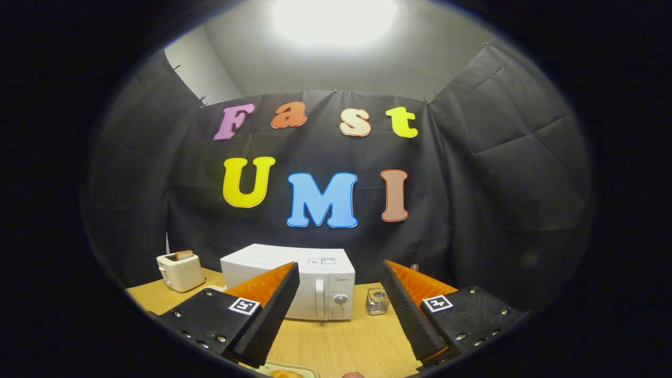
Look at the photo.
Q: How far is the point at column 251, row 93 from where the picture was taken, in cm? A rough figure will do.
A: 175 cm
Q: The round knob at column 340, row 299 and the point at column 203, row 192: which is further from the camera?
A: the point at column 203, row 192
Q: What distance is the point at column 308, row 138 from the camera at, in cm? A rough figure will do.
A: 88 cm
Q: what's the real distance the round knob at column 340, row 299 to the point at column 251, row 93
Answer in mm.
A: 2705 mm
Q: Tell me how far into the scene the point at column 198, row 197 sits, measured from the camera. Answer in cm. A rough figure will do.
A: 73 cm
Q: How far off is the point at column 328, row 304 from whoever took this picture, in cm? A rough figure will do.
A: 39 cm
